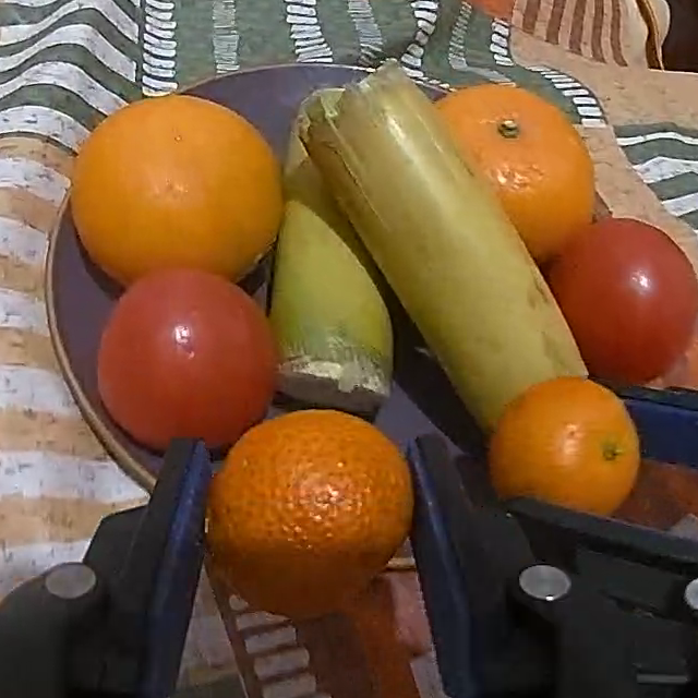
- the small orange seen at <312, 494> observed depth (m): 0.10
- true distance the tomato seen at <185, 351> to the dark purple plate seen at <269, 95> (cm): 13
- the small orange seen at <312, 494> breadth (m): 0.03
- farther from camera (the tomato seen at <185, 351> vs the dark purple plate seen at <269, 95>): dark purple plate
